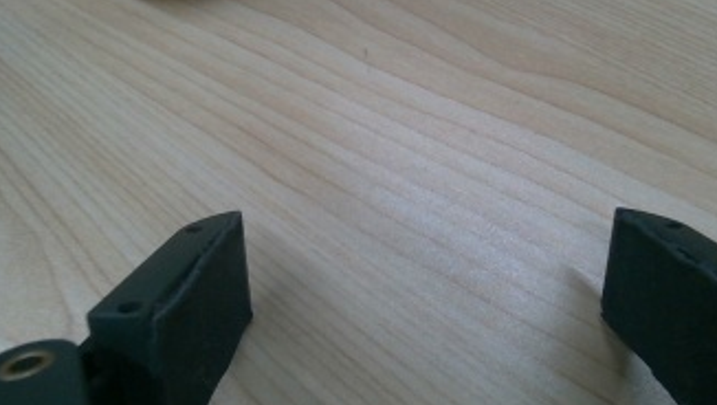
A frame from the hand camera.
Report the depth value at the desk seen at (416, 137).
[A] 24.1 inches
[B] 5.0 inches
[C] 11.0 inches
B
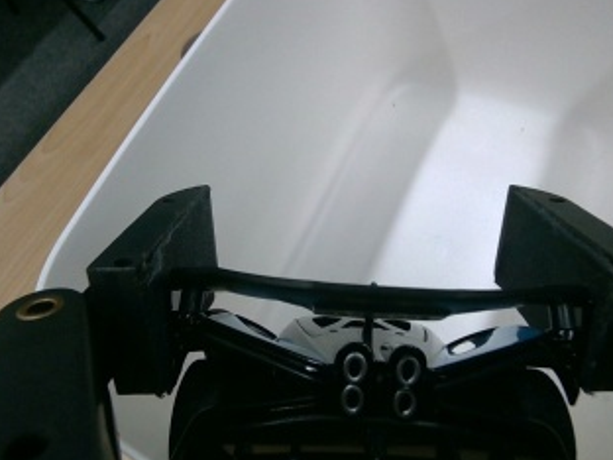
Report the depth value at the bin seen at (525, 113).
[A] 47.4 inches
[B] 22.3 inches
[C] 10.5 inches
C
